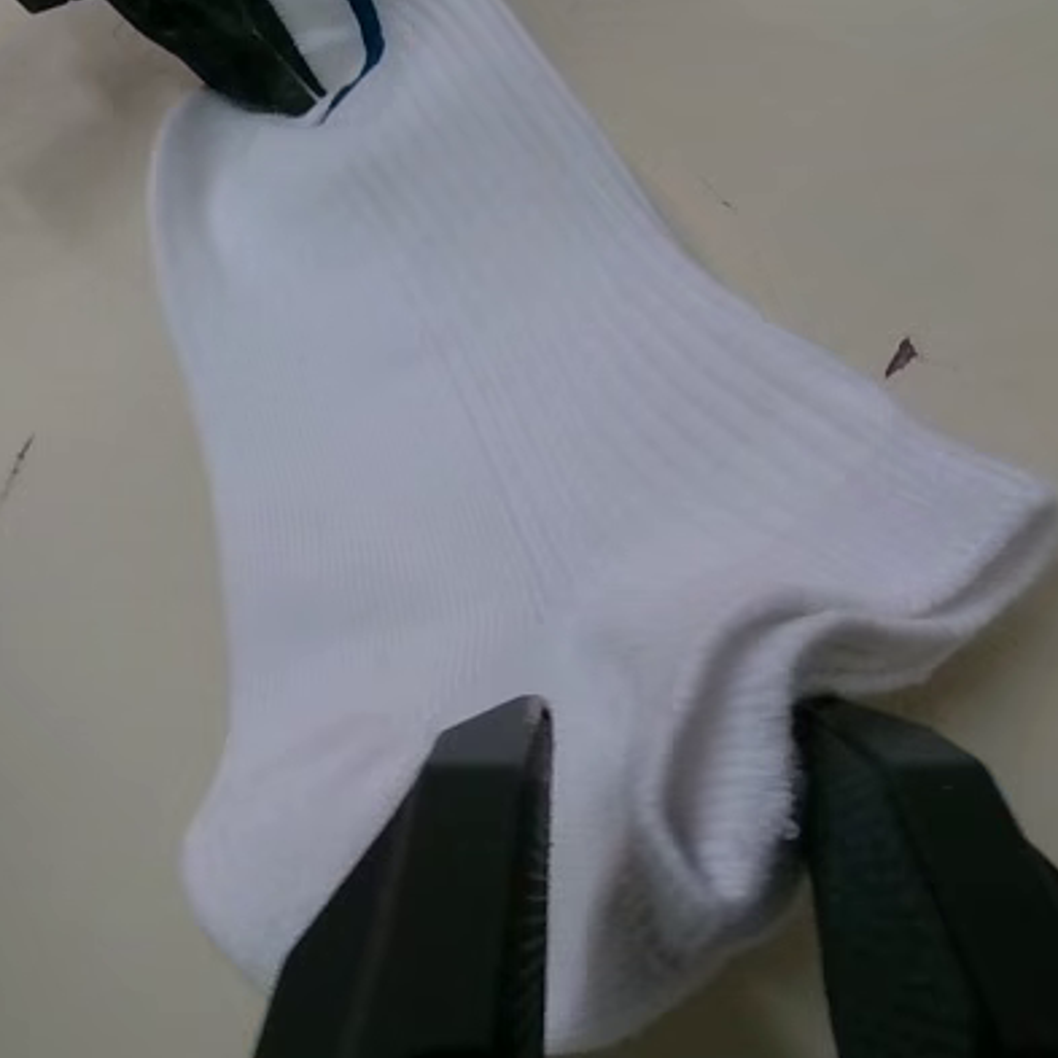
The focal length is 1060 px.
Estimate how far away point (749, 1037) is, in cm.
9.7
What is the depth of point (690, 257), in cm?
16.3
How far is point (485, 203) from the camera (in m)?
0.18
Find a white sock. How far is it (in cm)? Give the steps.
Pixel: (518, 461)
Opposite edges: (194, 827), (699, 266)
Size in the image = √((699 - 194)² + (827 - 266)²) = 755 px
Physical size ≈ 10.8 cm
Distance = focal length × physical size / size in the image = 1060 × 10.8 / 755 = 15.2 cm
